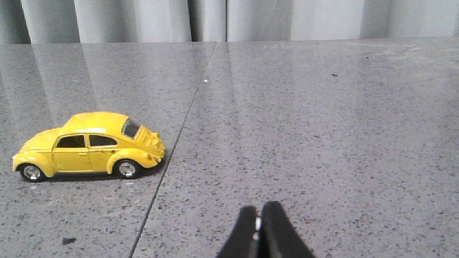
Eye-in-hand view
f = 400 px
the yellow beetle horizontal side vs hand - left
the yellow beetle forward distance from tips along the tool axis - 168 mm
